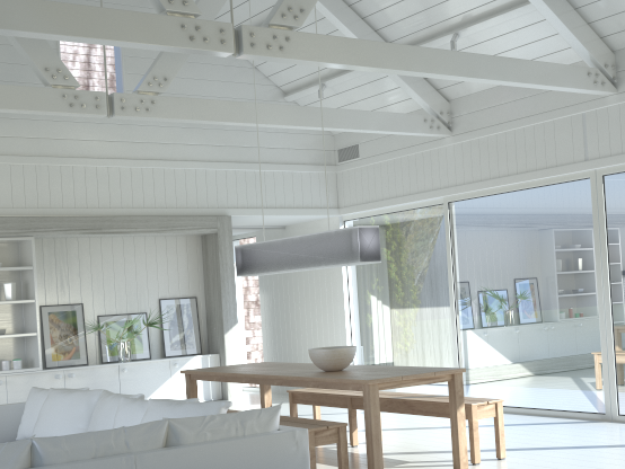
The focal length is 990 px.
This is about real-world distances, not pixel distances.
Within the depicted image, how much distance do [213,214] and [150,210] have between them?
81 cm

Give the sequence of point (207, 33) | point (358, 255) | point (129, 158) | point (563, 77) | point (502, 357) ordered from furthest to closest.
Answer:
point (129, 158)
point (502, 357)
point (563, 77)
point (358, 255)
point (207, 33)

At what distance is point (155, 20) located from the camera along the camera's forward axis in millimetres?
6695

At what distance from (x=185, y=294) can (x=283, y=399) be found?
2.40 meters

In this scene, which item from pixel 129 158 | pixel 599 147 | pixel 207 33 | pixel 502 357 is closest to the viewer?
pixel 207 33

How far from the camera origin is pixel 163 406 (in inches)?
261

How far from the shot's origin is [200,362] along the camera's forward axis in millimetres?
11811

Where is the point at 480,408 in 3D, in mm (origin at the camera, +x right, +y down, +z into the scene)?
(1289, 1341, 7547)

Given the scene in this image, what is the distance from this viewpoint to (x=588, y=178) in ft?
31.4

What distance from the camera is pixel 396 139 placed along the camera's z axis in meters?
12.0

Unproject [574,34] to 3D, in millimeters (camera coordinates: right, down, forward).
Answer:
(2360, -1796, 8976)

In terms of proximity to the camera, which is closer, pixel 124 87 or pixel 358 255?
pixel 358 255

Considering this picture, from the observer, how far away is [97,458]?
519 cm

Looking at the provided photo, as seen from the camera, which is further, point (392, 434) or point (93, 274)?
point (93, 274)

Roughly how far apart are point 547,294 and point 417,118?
7.92ft

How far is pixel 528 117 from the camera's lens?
10.2 metres

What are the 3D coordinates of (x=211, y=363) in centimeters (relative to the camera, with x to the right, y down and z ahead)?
(-121, 155, 1189)

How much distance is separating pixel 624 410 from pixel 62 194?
20.7 feet

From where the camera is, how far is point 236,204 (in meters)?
12.2

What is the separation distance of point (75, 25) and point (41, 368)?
5.36m

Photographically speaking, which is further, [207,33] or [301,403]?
[301,403]

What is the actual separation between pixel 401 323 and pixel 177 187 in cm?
313

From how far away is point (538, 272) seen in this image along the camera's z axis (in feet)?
33.2
